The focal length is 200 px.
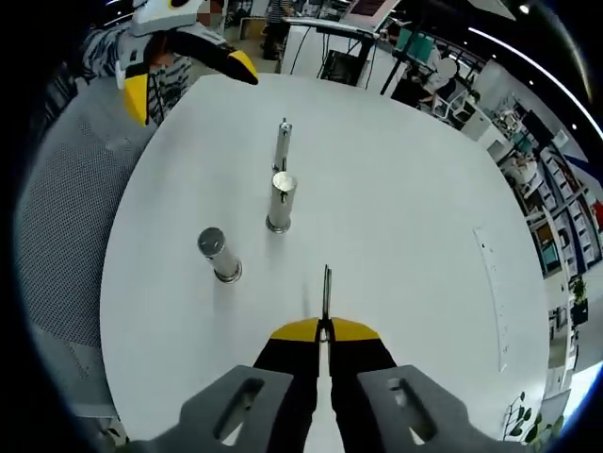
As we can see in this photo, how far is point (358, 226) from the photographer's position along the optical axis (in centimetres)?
22.4

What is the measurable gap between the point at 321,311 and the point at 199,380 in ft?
0.436

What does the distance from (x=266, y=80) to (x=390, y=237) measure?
0.428 metres

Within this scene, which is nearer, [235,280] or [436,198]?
[235,280]

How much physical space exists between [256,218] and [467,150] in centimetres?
70.9

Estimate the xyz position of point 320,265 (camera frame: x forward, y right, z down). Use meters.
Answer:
(0.192, 0.008, 0.034)

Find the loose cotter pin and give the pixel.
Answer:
(327, 284)

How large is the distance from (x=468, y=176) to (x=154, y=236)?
0.632 meters

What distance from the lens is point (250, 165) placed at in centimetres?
22.8

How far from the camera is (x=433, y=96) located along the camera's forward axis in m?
1.523

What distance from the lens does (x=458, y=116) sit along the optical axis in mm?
2159

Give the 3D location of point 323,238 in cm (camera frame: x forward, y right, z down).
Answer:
(20.6, 1.1, 0.7)

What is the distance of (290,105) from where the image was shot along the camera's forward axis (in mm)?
316

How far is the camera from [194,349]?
0.127 meters

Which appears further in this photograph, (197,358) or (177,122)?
(177,122)

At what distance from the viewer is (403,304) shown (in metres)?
0.193

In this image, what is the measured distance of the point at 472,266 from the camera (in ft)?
0.811

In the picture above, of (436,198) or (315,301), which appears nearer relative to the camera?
(315,301)
